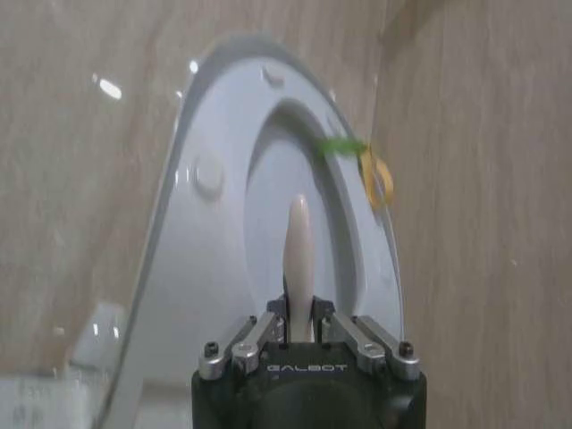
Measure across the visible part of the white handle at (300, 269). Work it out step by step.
Physical size ≈ 2.0 cm
Edges: (283, 269), (313, 269)
Size in pixels = 313 - 283 = 30 px
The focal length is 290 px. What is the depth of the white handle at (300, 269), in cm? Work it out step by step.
Distance = focal length * physical size / size in pixels = 290 * 2.0 / 30 = 19.3 cm
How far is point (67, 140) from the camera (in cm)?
53.0
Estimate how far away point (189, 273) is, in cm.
27.8
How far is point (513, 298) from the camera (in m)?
0.595
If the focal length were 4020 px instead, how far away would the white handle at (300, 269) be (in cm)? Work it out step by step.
Distance = focal length * physical size / size in pixels = 4020 * 2.0 / 30 = 268.0 cm
